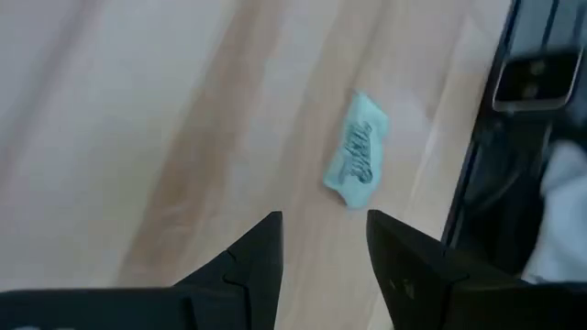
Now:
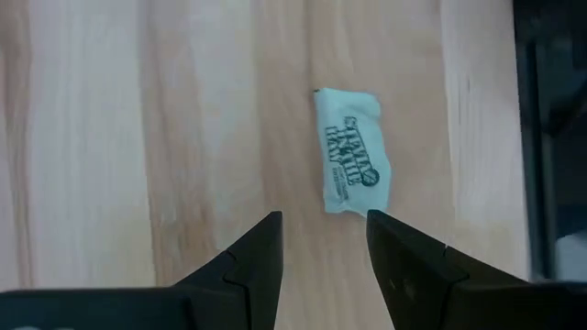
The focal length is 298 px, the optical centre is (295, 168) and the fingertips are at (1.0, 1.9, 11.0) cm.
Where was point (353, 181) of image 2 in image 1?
[354, 173]
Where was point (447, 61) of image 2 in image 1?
[433, 125]
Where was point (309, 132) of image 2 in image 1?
[336, 122]
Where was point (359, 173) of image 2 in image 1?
[360, 168]
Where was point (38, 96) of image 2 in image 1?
out of view
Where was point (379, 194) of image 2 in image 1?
[366, 191]
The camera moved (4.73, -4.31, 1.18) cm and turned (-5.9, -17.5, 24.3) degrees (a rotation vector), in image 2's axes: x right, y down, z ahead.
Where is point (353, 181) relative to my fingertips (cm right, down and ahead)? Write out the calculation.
Same point in image 1: (354, 173)
Lens distortion: small
With the camera's turn undone = (354, 173) rotated by (5.9, 17.5, -24.3) degrees = (446, 93)
Disparity in x = 446 - 353 = 93 px
Pixels from centre = 446 - 295 = 151 px
Depth = (focal length * move right - pixels from centre * move ahead) / disparity = (298 * 4.73 - 151 * 1.18) / 93 = (1409.54 - 178.18) / 93 = 1231.36 / 93 = 13.2 cm
Right of the camera = (x - centre x) * depth / focal length = (353 - 295) * 13.2 / 298 = 2.6 cm
Down from the camera = (y - centre y) * depth / focal length = (181 - 168) * 13.2 / 298 = 0.6 cm
Offset = (right, down, depth) - fingertips = (2.6, 0.6, 13.2) - (1.0, 1.9, 11.0) = (1.6, -1.3, 2.2) cm
Between the fingers? no
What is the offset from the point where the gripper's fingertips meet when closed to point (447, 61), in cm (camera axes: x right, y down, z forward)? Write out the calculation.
Same point in image 1: (433, 125)
Lens distortion: small
With the camera's turn undone = (433, 125) rotated by (5.9, 17.5, -24.3) degrees = (523, -8)
Disparity in x = 523 - 447 = 76 px
Pixels from centre = 523 - 295 = 228 px
Depth = (focal length * move right - pixels from centre * move ahead) / disparity = (298 * 4.73 - 228 * 1.18) / 76 = (1409.54 - 269.04) / 76 = 1140.5 / 76 = 15.0 cm
Right of the camera = (x - centre x) * depth / focal length = (447 - 295) * 15.0 / 298 = 7.7 cm
Down from the camera = (y - centre y) * depth / focal length = (61 - 168) * 15.0 / 298 = -5.4 cm
Offset = (right, down, depth) - fingertips = (7.7, -5.4, 15.0) - (1.0, 1.9, 11.0) = (6.7, -7.3, 4.0) cm
Between the fingers? no
